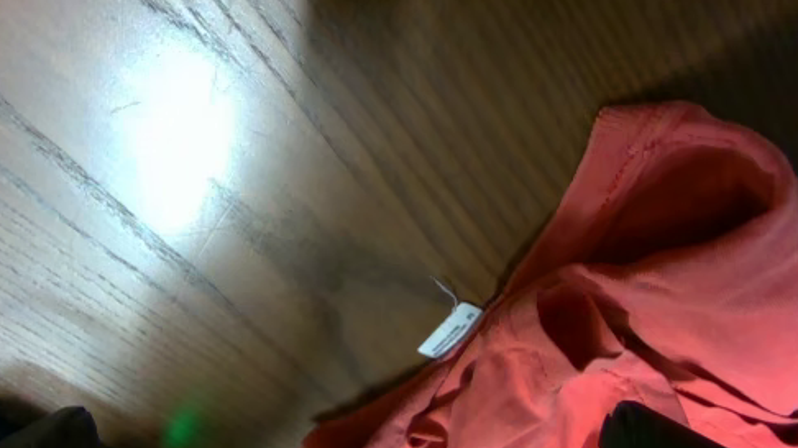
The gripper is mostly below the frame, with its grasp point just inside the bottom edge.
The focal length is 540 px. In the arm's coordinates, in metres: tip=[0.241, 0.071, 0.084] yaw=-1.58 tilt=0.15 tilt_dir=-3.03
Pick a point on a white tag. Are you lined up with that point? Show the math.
White tag: at (450, 329)
Where the gripper would land: (343, 179)
Gap right in the picture: about 0.043 m
Gap up in the picture: about -0.068 m
Picture right, in the arm's axes = (cos(yaw), sin(yaw)) = (cos(-1.58), sin(-1.58)) = (-0.009, -1.000)
Picture up, in the arm's axes = (-sin(yaw), cos(yaw)) = (1.000, -0.009)
Move = gap right * picture right + gap up * picture up = 0.043 * (-0.009, -1.000) + (-0.068) * (1.000, -0.009) = (-0.068, -0.042) m
Goal = tip + move = (0.241, 0.071) + (-0.068, -0.042) = (0.173, 0.029) m
Distance to move = sqrt((-0.068)^2 + (-0.042)^2) = 0.080 m
Lined up (within 0.02 m)? 0.080 >= 0.02, so no
